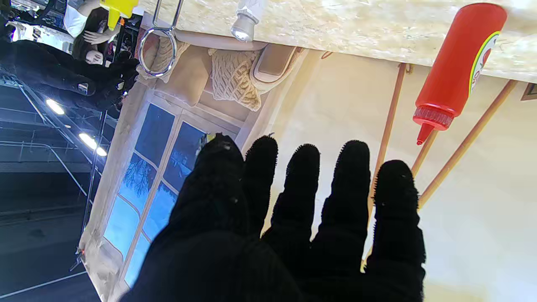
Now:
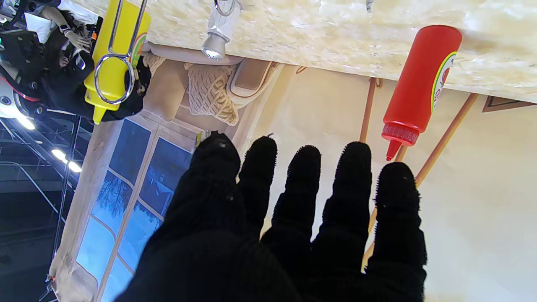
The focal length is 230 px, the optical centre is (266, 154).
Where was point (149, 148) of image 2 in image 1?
[173, 132]
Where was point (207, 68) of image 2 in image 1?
[231, 54]
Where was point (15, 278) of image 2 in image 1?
[47, 251]
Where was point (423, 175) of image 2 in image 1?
[452, 164]
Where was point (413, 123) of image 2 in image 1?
[448, 106]
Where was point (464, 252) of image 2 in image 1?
[491, 244]
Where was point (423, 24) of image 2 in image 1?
[465, 3]
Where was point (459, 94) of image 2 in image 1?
[496, 81]
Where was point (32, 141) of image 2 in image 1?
[62, 126]
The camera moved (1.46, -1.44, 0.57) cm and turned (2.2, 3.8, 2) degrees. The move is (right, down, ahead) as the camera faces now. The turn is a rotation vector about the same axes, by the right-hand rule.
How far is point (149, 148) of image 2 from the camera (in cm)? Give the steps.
In image 1: (173, 132)
Lens distortion: small
Corrected for the turn = (173, 132) rotated by (-2.2, -3.8, -2) degrees = (154, 144)
Parallax in x = 154 - 149 = 5 px, too small to triangulate
Depth ~ 72.6 cm
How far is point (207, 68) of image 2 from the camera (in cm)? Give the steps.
In image 1: (231, 54)
Lens distortion: small
Corrected for the turn = (231, 54) rotated by (-2.2, -3.8, -2) degrees = (213, 65)
Parallax in x = 213 - 207 = 6 px, too small to triangulate
Depth ~ 70.3 cm
